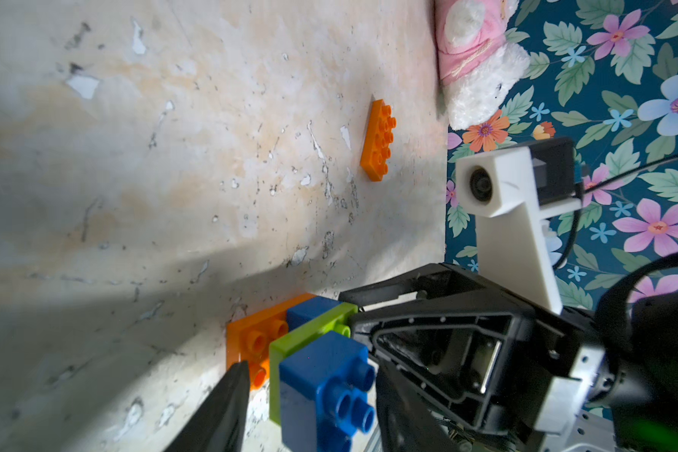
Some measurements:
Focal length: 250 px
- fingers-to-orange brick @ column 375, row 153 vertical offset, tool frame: up by 4 centimetres
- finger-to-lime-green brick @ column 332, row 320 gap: 3 centimetres
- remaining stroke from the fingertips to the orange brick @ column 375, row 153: 17 centimetres
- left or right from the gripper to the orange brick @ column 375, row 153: right
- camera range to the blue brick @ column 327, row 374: 8 centimetres
